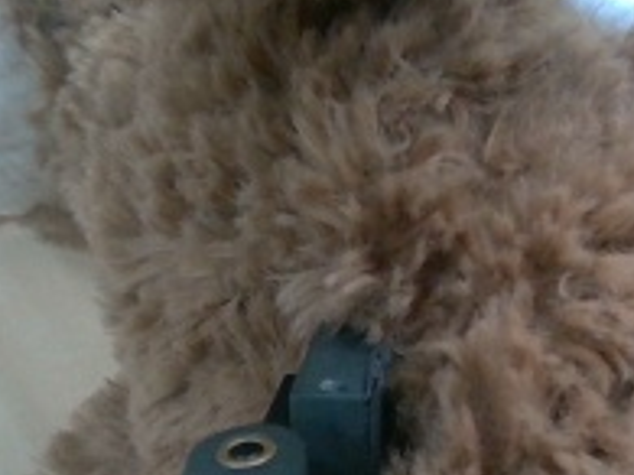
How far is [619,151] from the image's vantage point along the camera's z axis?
0.261 feet

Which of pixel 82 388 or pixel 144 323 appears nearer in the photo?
pixel 144 323

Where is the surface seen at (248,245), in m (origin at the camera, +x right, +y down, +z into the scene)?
(-0.009, 0.001, 0.097)

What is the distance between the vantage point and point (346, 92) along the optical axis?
0.308 feet

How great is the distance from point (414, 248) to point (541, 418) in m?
0.025

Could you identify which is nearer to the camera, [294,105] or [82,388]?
[294,105]

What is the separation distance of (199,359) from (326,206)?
0.110ft

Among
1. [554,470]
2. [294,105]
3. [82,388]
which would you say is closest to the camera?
[554,470]

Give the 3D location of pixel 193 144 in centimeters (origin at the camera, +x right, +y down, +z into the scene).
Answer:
(-1.7, -1.3, 10.6)

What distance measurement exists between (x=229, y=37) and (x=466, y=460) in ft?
0.214

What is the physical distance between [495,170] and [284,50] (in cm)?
3.5

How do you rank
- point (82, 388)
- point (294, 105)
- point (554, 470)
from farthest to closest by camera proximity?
point (82, 388)
point (294, 105)
point (554, 470)

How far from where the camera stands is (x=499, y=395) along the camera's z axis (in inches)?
2.80

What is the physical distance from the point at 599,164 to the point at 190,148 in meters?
0.058

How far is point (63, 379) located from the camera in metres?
0.230

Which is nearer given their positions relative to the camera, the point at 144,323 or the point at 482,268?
the point at 482,268

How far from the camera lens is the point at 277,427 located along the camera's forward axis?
0.075m

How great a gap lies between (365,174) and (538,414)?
0.036 metres

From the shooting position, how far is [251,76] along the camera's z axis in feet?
0.327

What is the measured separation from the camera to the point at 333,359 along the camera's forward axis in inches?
3.15

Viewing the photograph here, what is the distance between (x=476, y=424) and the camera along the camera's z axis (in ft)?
0.235

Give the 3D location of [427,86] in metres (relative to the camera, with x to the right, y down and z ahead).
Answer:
(0.014, -0.019, 0.089)

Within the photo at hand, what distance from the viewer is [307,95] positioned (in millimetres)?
94
